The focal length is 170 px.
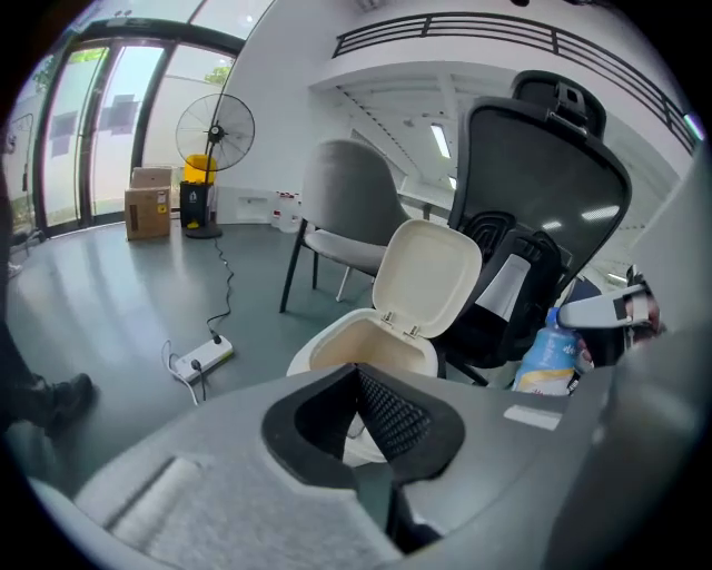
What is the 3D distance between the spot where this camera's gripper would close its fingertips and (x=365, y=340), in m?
0.312

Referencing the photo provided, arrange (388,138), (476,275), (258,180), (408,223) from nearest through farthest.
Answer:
(476,275) < (408,223) < (258,180) < (388,138)

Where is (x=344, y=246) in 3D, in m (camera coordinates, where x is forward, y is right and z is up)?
(0.669, -0.043, 0.148)

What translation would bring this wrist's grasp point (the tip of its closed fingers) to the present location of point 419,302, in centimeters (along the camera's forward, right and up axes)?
(24.5, 13.5, 1.1)

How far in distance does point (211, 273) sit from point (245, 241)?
77.7cm

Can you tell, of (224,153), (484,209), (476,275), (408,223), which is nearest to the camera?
(476,275)

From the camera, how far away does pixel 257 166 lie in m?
1.927

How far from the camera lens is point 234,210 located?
1924 millimetres

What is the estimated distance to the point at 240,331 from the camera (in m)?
0.665

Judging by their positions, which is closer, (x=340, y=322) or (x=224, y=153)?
(x=340, y=322)

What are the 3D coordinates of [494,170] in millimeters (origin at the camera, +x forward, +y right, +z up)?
(311, 360, 291)

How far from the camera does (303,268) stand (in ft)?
4.614

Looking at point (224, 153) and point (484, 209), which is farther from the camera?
point (224, 153)

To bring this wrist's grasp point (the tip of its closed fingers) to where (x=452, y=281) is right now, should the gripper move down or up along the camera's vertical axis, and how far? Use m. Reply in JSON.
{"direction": "up", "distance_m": 0.058}

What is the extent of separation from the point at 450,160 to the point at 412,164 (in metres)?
1.644

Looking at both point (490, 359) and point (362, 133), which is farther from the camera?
point (362, 133)

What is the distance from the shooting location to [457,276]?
0.987 feet

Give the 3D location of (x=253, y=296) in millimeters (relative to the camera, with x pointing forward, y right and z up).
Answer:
(900, -599, -79)

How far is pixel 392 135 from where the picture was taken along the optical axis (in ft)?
11.180

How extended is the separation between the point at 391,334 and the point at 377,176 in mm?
404

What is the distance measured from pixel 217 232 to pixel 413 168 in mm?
5982

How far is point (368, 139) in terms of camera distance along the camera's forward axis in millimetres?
3267

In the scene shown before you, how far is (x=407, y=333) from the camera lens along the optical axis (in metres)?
0.362

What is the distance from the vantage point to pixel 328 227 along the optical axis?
521 millimetres

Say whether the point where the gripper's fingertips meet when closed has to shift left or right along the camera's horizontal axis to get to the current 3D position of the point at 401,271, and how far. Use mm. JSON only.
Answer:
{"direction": "right", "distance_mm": 93}

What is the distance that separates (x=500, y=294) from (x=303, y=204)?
2.236 ft

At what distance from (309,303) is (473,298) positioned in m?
0.870
